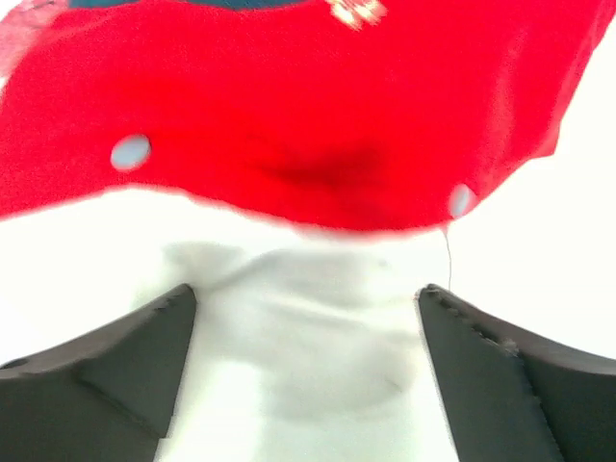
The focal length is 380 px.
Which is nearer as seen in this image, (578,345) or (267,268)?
(267,268)

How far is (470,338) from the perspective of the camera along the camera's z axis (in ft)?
0.34

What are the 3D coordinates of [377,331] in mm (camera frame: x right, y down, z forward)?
(27, 41, 160)

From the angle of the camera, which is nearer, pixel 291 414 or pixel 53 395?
pixel 53 395

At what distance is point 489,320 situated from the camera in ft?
0.34

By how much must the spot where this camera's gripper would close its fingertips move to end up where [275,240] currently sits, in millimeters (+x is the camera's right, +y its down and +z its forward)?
(-13, -21, 3)

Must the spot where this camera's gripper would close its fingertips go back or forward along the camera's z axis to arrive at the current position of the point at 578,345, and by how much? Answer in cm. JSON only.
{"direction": "forward", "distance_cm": 9.6}

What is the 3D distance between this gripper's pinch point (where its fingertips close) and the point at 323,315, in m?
0.01

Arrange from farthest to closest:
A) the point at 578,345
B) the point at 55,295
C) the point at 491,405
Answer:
the point at 578,345 → the point at 55,295 → the point at 491,405

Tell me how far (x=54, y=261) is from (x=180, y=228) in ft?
0.17

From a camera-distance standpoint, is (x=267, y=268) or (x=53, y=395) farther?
(x=267, y=268)

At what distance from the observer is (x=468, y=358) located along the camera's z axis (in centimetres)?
10.4

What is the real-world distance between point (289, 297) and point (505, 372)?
0.09m

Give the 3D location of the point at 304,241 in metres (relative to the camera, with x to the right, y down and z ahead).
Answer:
(-0.003, 0.003, 0.153)

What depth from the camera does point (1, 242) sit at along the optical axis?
5.68 inches

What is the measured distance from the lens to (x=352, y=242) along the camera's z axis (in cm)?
15.3

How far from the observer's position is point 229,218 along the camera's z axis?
151 millimetres

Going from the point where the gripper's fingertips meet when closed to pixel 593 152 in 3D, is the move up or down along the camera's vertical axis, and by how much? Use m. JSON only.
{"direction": "up", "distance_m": 0.075}

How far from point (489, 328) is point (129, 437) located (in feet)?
0.31

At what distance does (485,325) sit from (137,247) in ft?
0.41

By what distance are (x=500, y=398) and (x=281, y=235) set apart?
94 millimetres

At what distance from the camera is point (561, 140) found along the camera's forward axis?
24.5 cm

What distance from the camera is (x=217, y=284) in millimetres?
152

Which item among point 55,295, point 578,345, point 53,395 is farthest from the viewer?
point 578,345

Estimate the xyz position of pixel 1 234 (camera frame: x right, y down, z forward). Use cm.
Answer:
(-12.0, 0.0, 14.4)

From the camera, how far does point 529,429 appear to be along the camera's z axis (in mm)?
76

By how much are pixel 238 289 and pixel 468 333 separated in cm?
8.7
